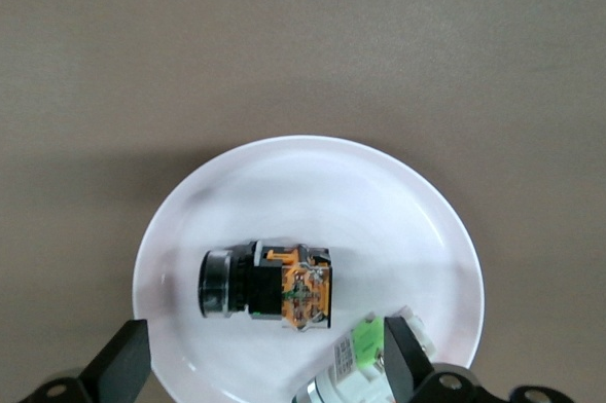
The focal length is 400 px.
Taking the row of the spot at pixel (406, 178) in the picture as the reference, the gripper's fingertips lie below it.
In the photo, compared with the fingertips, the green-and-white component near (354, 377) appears lower.
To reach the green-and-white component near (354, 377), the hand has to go right.
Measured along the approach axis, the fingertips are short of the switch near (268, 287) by 3 centimetres.
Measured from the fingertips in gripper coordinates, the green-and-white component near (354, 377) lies 4 centimetres right, 4 centimetres down and 3 centimetres forward.
